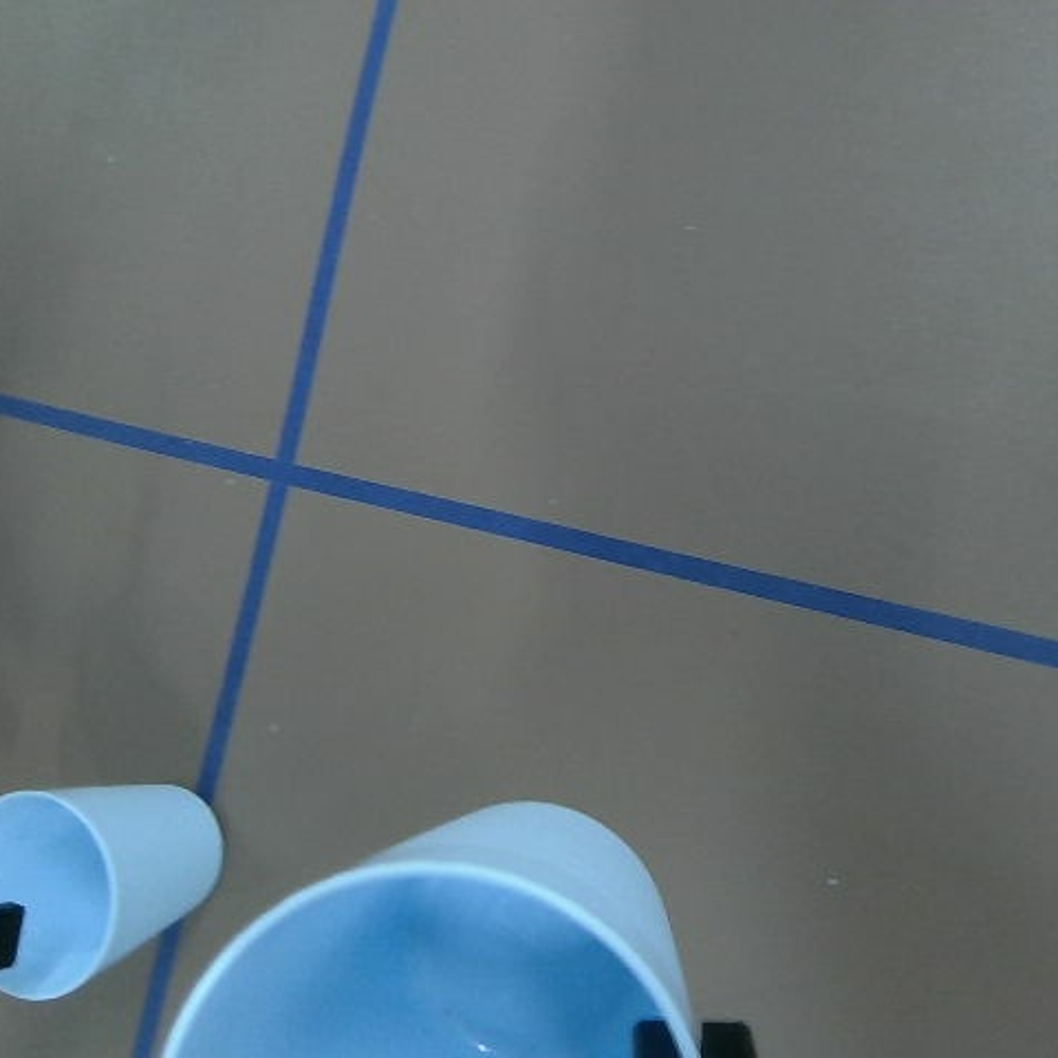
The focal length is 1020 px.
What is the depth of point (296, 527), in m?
0.462
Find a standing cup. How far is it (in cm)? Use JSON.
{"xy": [87, 882], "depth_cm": 44.7}
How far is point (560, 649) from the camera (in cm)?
42.7
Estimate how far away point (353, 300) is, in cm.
46.3
